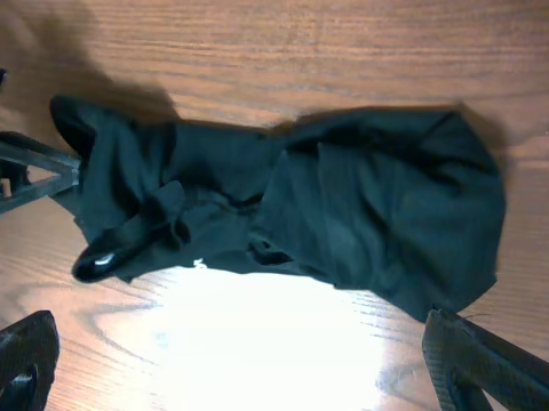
Please report the distance between the fingertips and the dark cloth at (353, 203). Roughly is fine. Tell me briefly.
Answer:
From the fingertips, the distance to the dark cloth at (353, 203) comes to 9 inches.
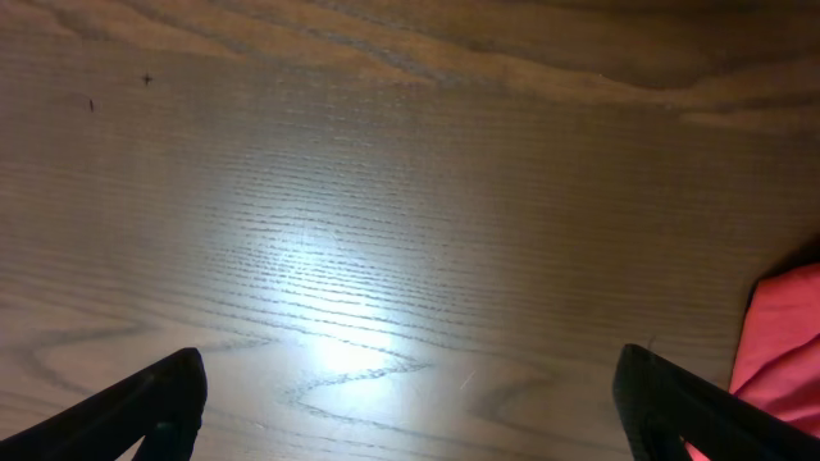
Please report the distance between the fingertips and the coral-red garment at (775, 373). Roughly is fine. Tell me briefly.
Answer:
From the fingertips, the distance to the coral-red garment at (775, 373) comes to 12 inches.
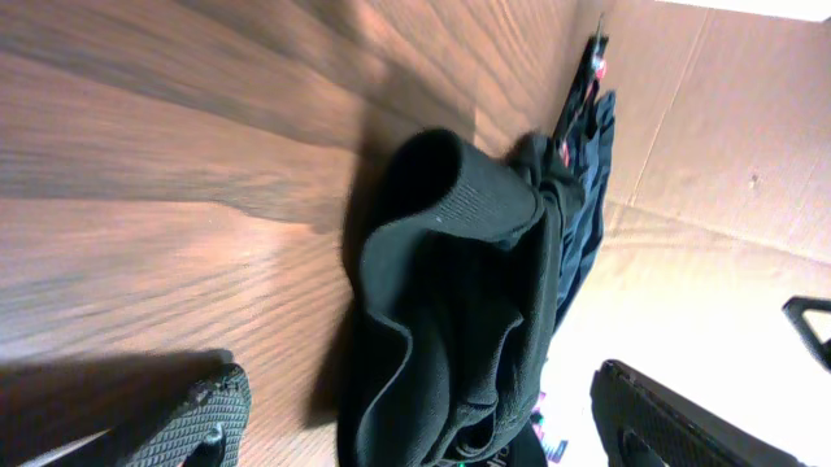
Please report the distance between the fingertips and the dark cloth at (457, 287). Roughly is fine. Tell me briefly.
Answer:
From the fingertips, the distance to the dark cloth at (457, 287) comes to 3 inches.
